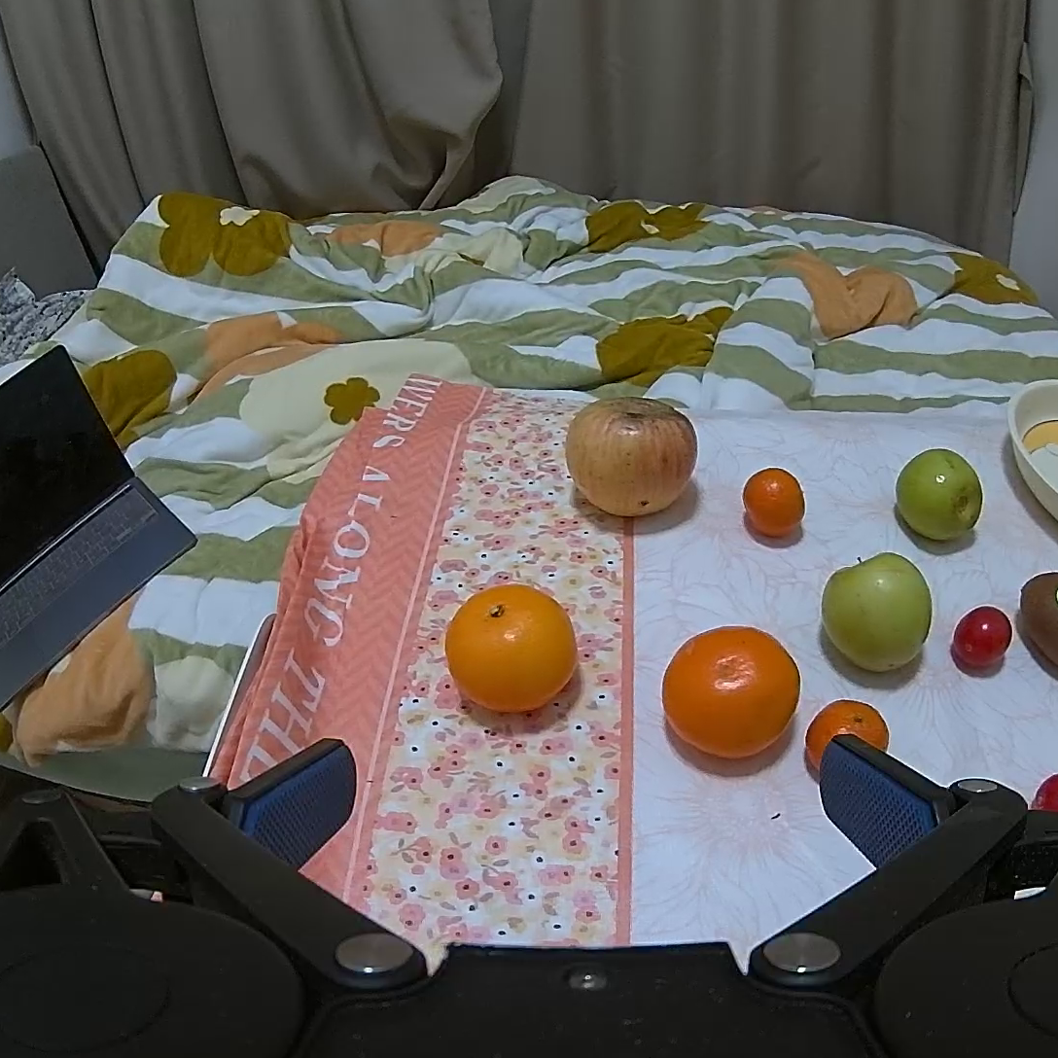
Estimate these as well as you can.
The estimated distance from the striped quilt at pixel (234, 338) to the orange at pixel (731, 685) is 892 millimeters.
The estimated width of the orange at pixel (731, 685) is 56 millimeters.
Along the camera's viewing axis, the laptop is 676 millimeters out.
